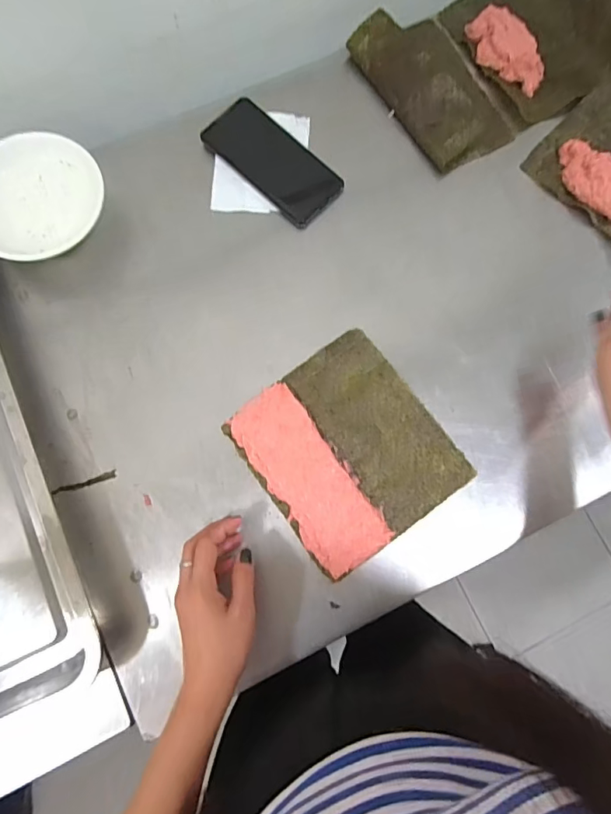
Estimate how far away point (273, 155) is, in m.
0.552
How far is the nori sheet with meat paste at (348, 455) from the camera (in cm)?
49.0
